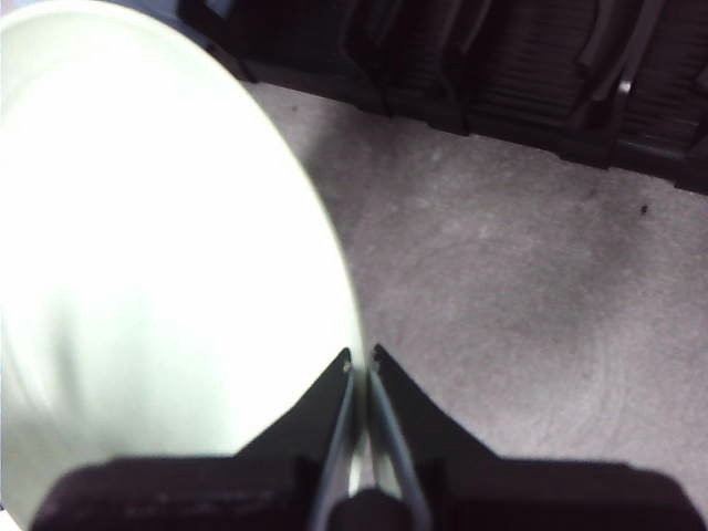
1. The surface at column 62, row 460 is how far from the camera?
about 18.2 cm
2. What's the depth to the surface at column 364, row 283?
about 30.7 cm
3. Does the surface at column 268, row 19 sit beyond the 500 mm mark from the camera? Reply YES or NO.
NO
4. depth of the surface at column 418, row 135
about 29.9 cm
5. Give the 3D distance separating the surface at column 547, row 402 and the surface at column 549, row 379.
about 1.1 cm
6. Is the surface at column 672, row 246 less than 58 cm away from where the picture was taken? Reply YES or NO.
YES
